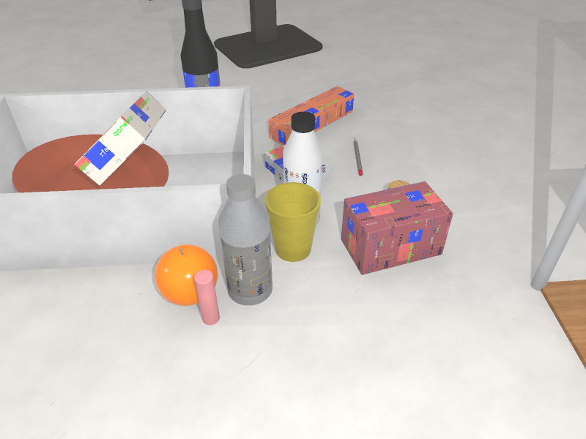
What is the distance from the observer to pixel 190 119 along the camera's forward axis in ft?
2.671

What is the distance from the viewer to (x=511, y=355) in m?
0.562

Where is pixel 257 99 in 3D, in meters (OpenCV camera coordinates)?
(-0.071, -0.240, 1.006)

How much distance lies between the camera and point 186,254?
585 millimetres

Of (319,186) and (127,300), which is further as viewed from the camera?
(319,186)

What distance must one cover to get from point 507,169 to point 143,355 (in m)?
0.623

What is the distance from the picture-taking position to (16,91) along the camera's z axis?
103.5 cm

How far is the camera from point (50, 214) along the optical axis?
0.603 metres

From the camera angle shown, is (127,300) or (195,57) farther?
(195,57)

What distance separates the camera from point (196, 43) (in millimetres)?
804

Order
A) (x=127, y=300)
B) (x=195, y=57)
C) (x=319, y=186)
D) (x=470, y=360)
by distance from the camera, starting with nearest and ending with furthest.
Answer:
1. (x=470, y=360)
2. (x=127, y=300)
3. (x=319, y=186)
4. (x=195, y=57)

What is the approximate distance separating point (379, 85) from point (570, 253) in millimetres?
525

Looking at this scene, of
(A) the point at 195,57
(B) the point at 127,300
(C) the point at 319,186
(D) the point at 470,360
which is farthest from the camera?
(A) the point at 195,57

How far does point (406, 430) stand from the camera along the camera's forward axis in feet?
1.636

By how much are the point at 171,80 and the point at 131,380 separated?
0.708m

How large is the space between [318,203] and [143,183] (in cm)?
27.8

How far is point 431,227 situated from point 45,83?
0.863 metres

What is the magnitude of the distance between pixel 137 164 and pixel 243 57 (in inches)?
18.44

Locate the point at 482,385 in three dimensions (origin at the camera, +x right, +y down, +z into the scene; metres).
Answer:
(0.200, 0.175, 0.535)

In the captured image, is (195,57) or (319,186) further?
(195,57)

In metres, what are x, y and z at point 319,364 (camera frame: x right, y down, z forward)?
(0.029, 0.159, 0.554)

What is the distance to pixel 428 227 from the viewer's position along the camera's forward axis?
2.075ft

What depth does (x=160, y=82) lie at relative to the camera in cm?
106.3
